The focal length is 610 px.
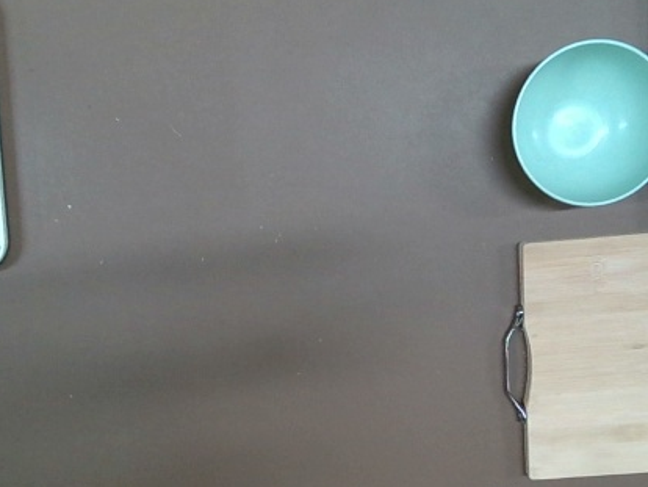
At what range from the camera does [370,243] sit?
570 millimetres

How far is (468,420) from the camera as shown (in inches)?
22.86

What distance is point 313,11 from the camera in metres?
0.551

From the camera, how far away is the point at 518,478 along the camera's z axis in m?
0.583

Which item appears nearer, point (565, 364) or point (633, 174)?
point (633, 174)

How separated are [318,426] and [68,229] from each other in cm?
30.8

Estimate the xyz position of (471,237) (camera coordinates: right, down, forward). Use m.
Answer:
(0.139, -0.005, 0.563)

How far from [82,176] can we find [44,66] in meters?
0.103

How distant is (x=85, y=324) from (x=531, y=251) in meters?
0.434

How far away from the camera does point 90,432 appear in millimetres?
610

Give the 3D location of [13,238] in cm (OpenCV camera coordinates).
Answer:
(-29.8, -0.4, 59.4)

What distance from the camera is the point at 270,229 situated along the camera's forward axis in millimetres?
575

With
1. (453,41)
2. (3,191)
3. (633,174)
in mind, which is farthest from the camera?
(3,191)

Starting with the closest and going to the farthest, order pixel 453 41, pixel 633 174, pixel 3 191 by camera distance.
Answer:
pixel 633 174
pixel 453 41
pixel 3 191

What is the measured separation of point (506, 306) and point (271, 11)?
0.344 meters

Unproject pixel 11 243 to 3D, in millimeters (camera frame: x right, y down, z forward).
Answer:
(-300, 1, 594)

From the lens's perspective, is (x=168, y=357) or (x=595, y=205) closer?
(x=595, y=205)

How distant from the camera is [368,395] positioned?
0.585 metres

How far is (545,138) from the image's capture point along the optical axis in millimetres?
538

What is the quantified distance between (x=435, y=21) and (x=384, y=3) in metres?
0.048

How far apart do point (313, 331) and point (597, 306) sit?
0.268 meters

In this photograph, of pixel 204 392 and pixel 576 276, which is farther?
pixel 204 392

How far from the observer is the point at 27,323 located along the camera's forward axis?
23.70 inches
